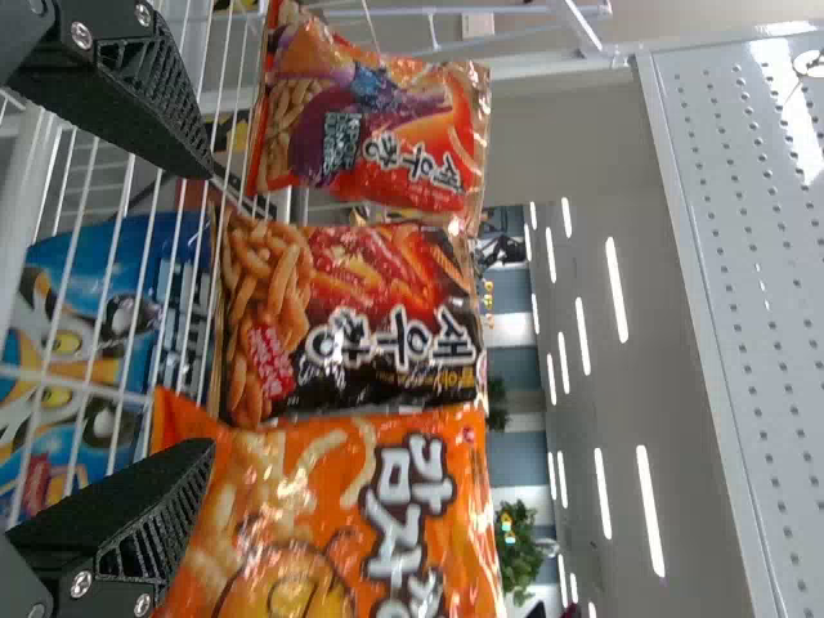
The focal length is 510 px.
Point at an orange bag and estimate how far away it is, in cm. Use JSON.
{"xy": [358, 122], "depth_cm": 40.6}
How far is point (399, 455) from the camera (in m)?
0.312
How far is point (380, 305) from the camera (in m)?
0.364
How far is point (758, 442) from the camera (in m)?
0.356
